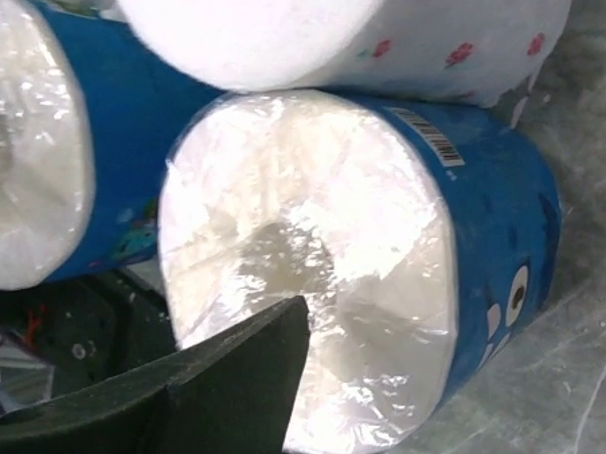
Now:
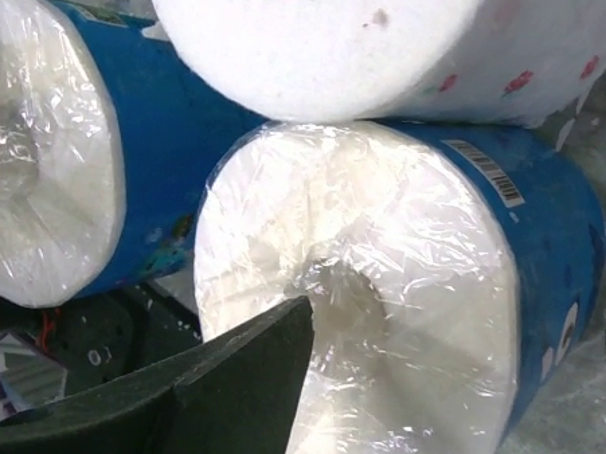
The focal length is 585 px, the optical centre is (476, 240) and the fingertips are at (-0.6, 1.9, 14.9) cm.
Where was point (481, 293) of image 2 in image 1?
[418, 244]
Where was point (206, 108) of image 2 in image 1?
[173, 95]
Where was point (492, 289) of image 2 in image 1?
[428, 240]
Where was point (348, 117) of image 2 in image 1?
[289, 83]
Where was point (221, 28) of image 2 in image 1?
[173, 6]
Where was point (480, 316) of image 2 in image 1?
[419, 266]
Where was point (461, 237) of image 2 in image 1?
[399, 192]
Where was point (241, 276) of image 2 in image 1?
[202, 244]
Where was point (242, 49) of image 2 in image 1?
[192, 23]
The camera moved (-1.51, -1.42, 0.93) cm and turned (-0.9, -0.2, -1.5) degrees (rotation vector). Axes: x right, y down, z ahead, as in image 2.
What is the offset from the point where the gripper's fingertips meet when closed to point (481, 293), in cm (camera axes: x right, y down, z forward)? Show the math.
In image 1: (418, 244)
Lens distortion: small
Corrected for the turn = (418, 244) rotated by (0.9, 0.2, 1.5) degrees = (420, 233)
Parallax in x = 420 - 481 = -61 px
Pixels from centre = 420 - 476 = -56 px
Depth = (focal length · move right - pixels from centre · move ahead) / parallax = (585 · (-1.51) - (-56) · 0.93) / (-61) = (-883.35 - (-52.08)) / (-61) = -831.27 / (-61) = 13.6 cm
Right of the camera = (x - centre x) · depth / focal length = (481 - 476) · 13.6 / 585 = 0.1 cm
Down from the camera = (y - centre y) · depth / focal length = (293 - 240) · 13.6 / 585 = 1.2 cm
From the fingertips = (right, down, depth) - fingertips = (0.1, 1.2, 13.6) - (-0.6, 1.9, 14.9) = (0.7, -0.7, -1.3) cm
Between the fingers? maybe
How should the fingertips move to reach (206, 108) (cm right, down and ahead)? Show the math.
In image 1: (173, 95)
Lens distortion: small
Corrected for the turn = (173, 95) rotated by (0.9, 0.2, 1.5) degrees = (178, 78)
Parallax in y = 78 - 108 = -30 px
Pixels from centre = 78 - 240 = -162 px
Depth = (focal length · move down - pixels from centre · move ahead) / parallax = (585 · (-1.42) - (-162) · 0.93) / (-30) = (-830.7 - (-150.66)) / (-30) = -680.04 / (-30) = 22.7 cm
Right of the camera = (x - centre x) · depth / focal length = (206 - 476) · 22.7 / 585 = -10.5 cm
Down from the camera = (y - centre y) · depth / focal length = (108 - 240) · 22.7 / 585 = -5.1 cm
From the fingertips = (right, down, depth) - fingertips = (-10.5, -5.1, 22.7) - (-0.6, 1.9, 14.9) = (-9.9, -7.0, 7.8) cm
Between the fingers? no
